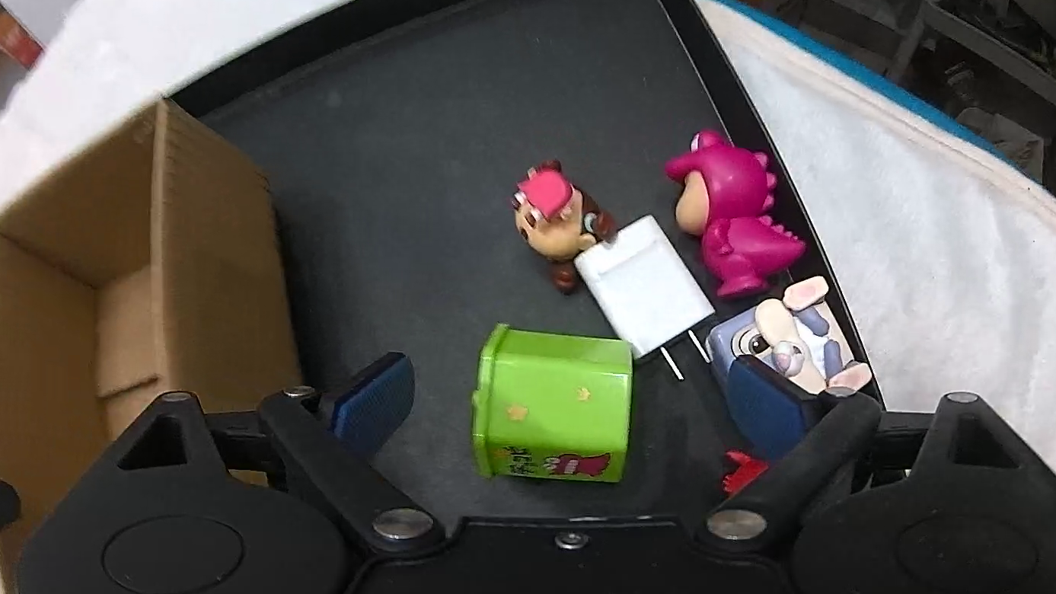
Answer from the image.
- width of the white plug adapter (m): 0.036
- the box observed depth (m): 0.235
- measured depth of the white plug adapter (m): 0.210
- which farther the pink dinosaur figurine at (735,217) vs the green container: pink dinosaur figurine
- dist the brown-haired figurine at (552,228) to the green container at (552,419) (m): 0.073
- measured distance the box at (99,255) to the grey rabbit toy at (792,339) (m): 0.342
